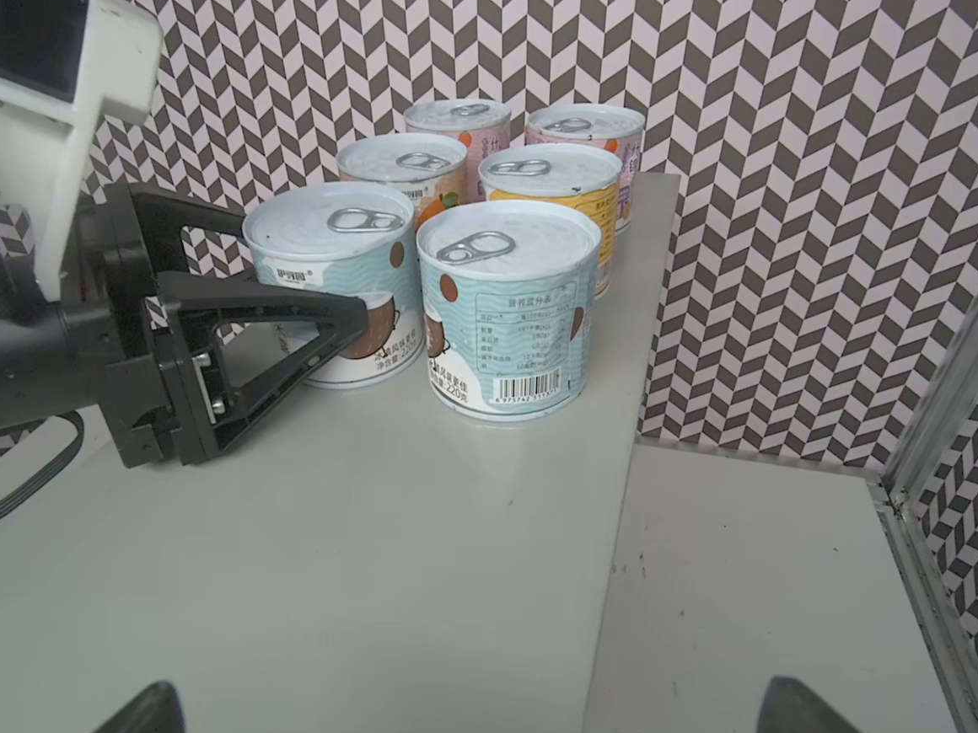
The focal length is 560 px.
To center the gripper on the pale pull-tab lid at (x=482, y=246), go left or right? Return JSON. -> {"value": "right"}
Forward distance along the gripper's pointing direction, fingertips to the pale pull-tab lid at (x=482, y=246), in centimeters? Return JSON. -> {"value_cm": 16.5}
